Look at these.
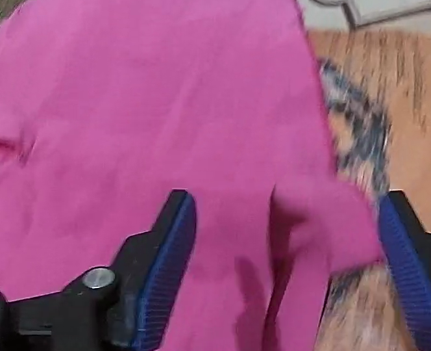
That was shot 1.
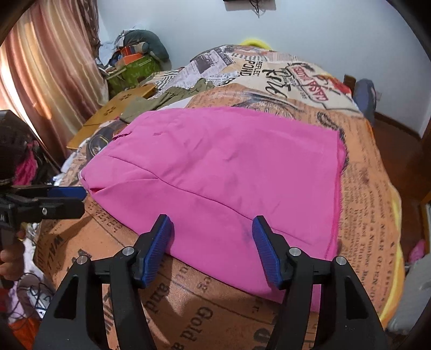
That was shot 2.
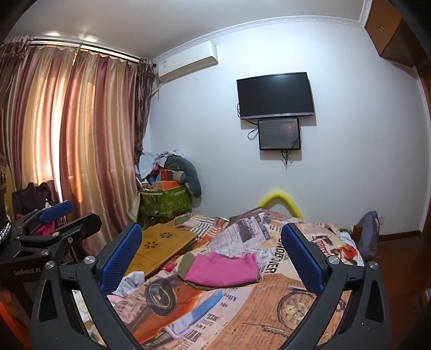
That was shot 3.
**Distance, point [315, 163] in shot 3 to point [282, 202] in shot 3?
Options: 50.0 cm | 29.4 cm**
50.0 cm

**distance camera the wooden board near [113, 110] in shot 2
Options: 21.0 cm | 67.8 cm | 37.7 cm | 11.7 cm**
67.8 cm

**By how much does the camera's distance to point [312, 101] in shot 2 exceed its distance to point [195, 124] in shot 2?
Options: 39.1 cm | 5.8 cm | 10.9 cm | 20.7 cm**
10.9 cm

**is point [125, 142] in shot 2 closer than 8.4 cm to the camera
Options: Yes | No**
No

